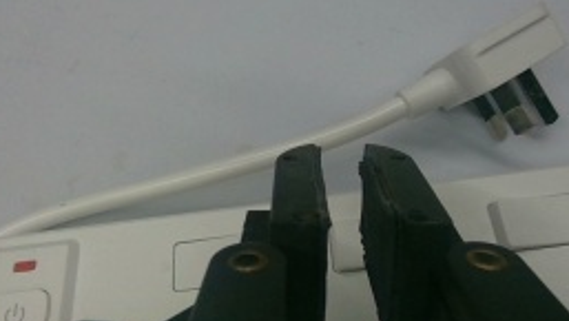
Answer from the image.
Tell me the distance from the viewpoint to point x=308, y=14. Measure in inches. 8.0 inches
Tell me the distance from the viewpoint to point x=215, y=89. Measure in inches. 7.6 inches
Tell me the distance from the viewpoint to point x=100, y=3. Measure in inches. 8.8 inches
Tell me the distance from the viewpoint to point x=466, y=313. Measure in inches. 2.5 inches
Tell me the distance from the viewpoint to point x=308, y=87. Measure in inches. 7.4 inches
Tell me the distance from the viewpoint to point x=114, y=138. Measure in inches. 7.4 inches
